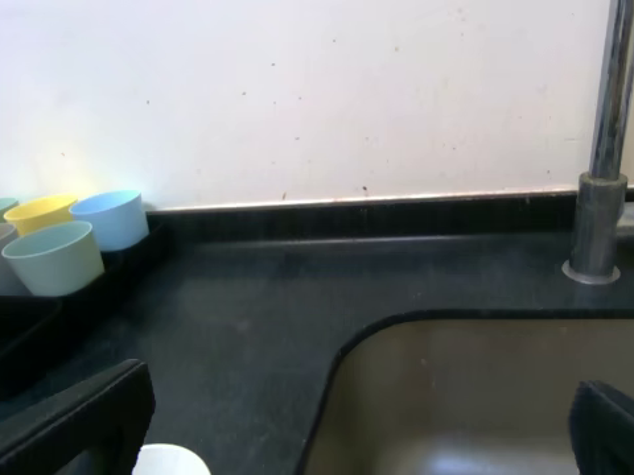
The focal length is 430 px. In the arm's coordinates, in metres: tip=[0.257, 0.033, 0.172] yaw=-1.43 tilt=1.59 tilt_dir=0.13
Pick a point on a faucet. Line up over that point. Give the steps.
Faucet: at (610, 219)
Where the gripper would land: below the image
Offset right in the image ≈ 0.195 m
Offset up in the image ≈ 0.267 m
Image right, in the arm's axes = (cos(yaw), sin(yaw)) = (cos(-1.43), sin(-1.43)) = (0.140, -0.990)
Image up, in the arm's axes = (-sin(yaw), cos(yaw)) = (0.990, 0.140)
Move = offset right × image right + offset up × image up = 0.195 × (0.140, -0.990) + 0.267 × (0.990, 0.140) = (0.292, -0.156) m
New position = tip + move = (0.257, 0.033) + (0.292, -0.156) = (0.549, -0.123) m
Length of the move = √(0.292² + (-0.156)²) = 0.331 m
Lined up already (within 0.02 m)? 0.331 ≥ 0.02, so no
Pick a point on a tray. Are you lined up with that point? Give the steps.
Tray: at (0, 364)
Where the gripper would land: below the image
Offset right in the image ≈ -0.306 m
Offset up in the image ≈ 0.179 m
Image right, in the arm's axes = (cos(yaw), sin(yaw)) = (cos(-1.43), sin(-1.43)) = (0.140, -0.990)
Image up, in the arm's axes = (-sin(yaw), cos(yaw)) = (0.990, 0.140)
Move = offset right × image right + offset up × image up = -0.306 × (0.140, -0.990) + 0.179 × (0.990, 0.140) = (0.134, 0.328) m
New position = tip + move = (0.257, 0.033) + (0.134, 0.328) = (0.391, 0.361) m
Length of the move = √(0.134² + 0.328²) = 0.354 m
Lined up (within 0.02 m)? 0.354 ≥ 0.02, so no
